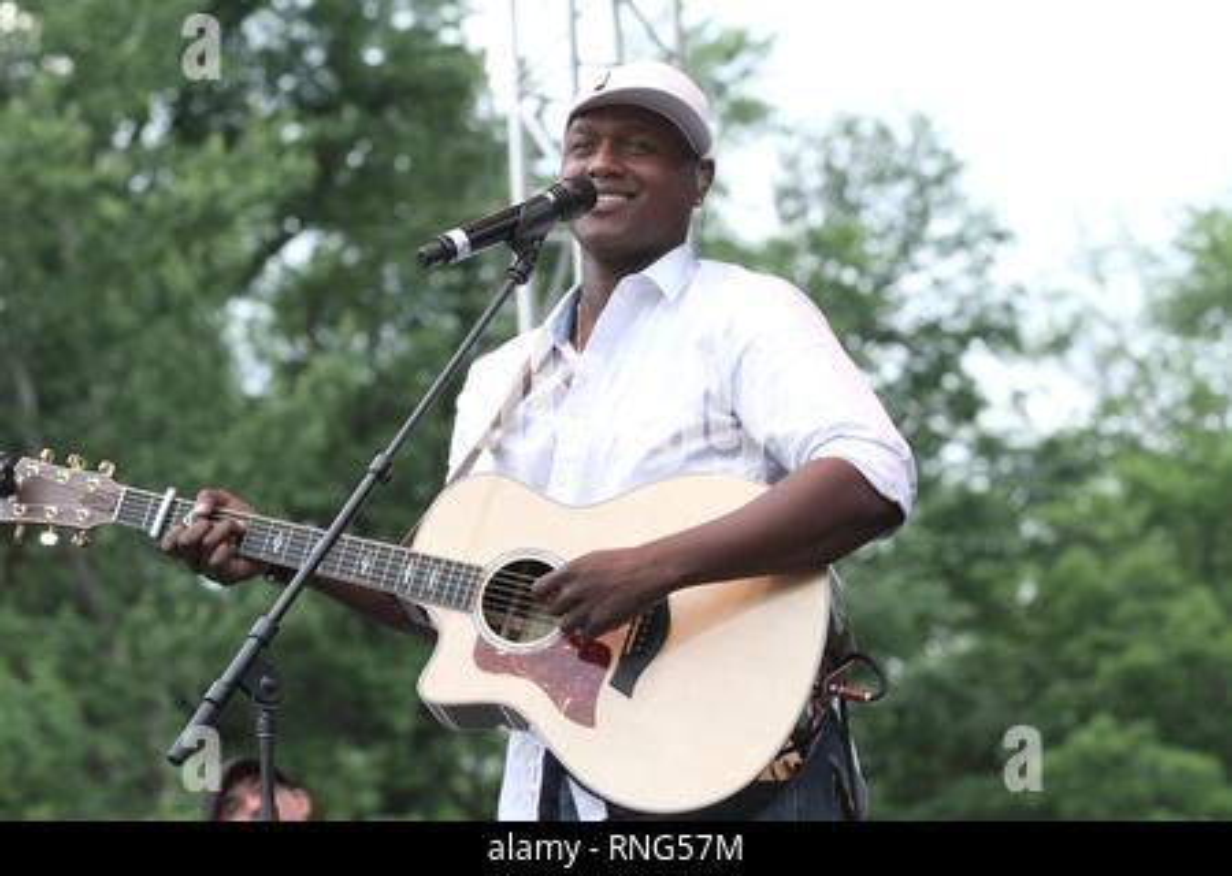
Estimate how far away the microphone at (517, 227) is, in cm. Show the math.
Edge pixels: (422, 266), (595, 187)
True size across the view ≈ 35.4 cm
Size in the image = sqrt((595 - 422)^2 + (266 - 187)^2) = 190 px
Focal length ≈ 2280 px
Depth = focal length * true size / size in the image = 2280 * 35.4 / 190 = 424.8 cm
